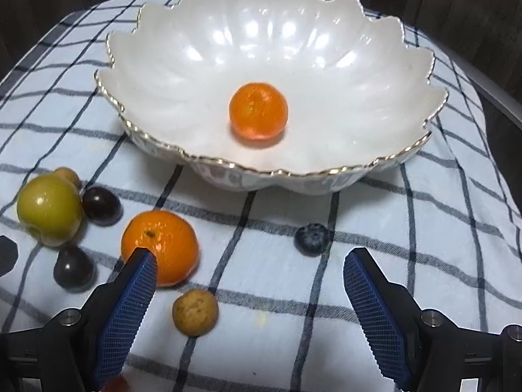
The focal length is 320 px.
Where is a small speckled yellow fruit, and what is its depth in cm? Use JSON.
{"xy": [194, 310], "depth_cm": 15.5}
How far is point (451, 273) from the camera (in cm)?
18.6
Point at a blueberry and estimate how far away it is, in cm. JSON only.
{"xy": [311, 238], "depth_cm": 19.5}
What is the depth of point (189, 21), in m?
0.319
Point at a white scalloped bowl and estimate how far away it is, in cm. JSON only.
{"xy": [358, 91], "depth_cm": 29.8}
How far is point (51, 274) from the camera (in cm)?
17.9
